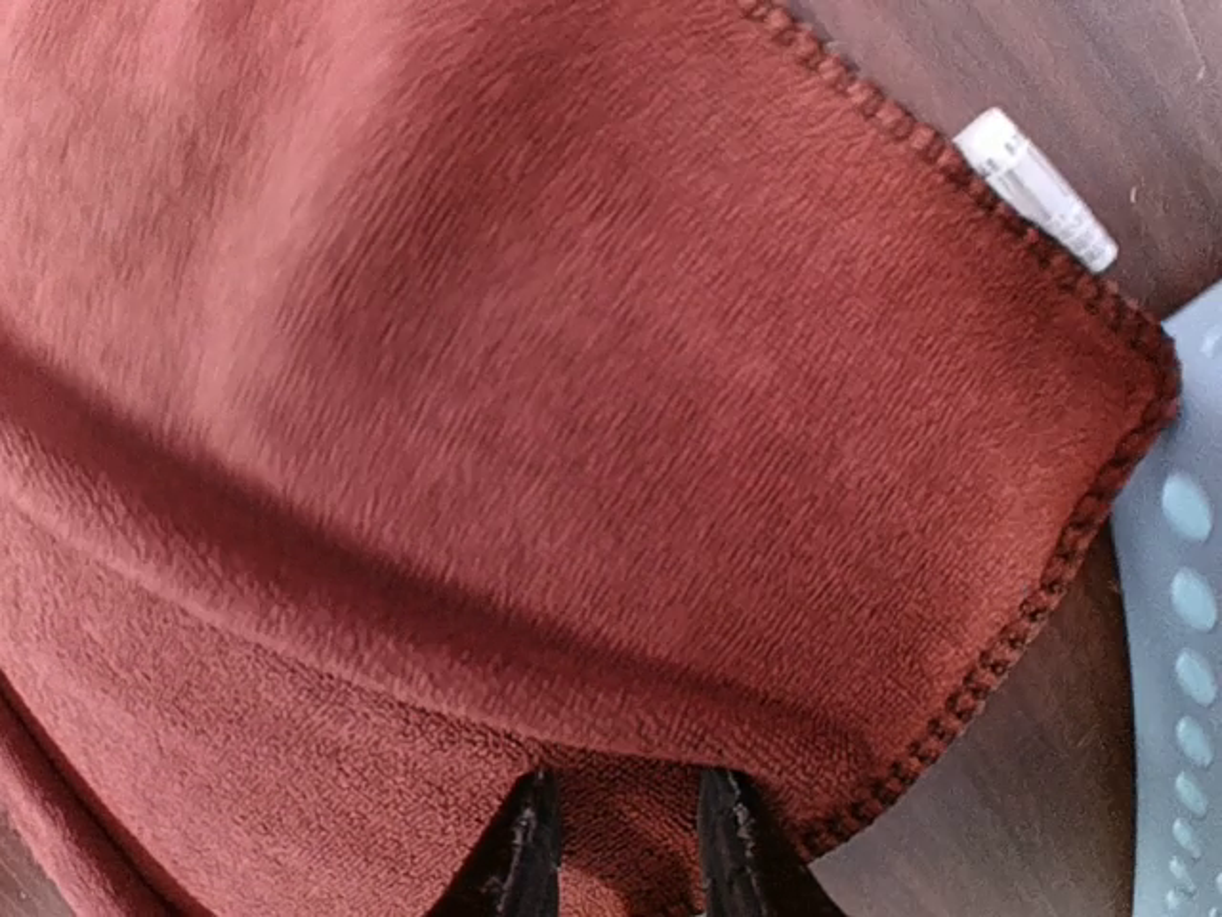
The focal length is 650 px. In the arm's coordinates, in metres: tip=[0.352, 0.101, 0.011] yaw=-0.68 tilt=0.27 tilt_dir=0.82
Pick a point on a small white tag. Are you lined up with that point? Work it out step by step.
Small white tag: at (995, 148)
Where the gripper would land: (630, 801)
Error right in the picture ~ 0.055 m
Error up in the picture ~ 0.099 m
Picture right, in the arm's axes = (cos(yaw), sin(yaw)) = (cos(-0.68), sin(-0.68)) = (0.778, -0.629)
Picture up, in the arm's axes = (-sin(yaw), cos(yaw)) = (0.629, 0.778)
Move = error right * picture right + error up * picture up = 0.055 * (0.778, -0.629) + 0.099 * (0.629, 0.778) = (0.105, 0.042) m
New position = tip + move = (0.352, 0.101) + (0.105, 0.042) = (0.457, 0.143) m
Length of the move = sqrt(0.105**2 + 0.042**2) = 0.113 m
Lined up (within 0.02 m)? 0.113 >= 0.02, so no
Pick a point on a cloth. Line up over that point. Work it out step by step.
Cloth: at (516, 386)
Where the gripper would land: (630, 801)
Error right in the picture ~ -0.014 m
Error up in the picture ~ 0.065 m
Picture right, in the arm's axes = (cos(yaw), sin(yaw)) = (cos(-0.68), sin(-0.68)) = (0.778, -0.629)
Picture up, in the arm's axes = (-sin(yaw), cos(yaw)) = (0.629, 0.778)
Move = error right * picture right + error up * picture up = -0.014 * (0.778, -0.629) + 0.065 * (0.629, 0.778) = (0.030, 0.059) m
New position = tip + move = (0.352, 0.101) + (0.030, 0.059) = (0.382, 0.160) m
Length of the move = sqrt(0.030**2 + 0.059**2) = 0.066 m
Lined up before moving (within 0.02 m)? 0.066 >= 0.02, so no
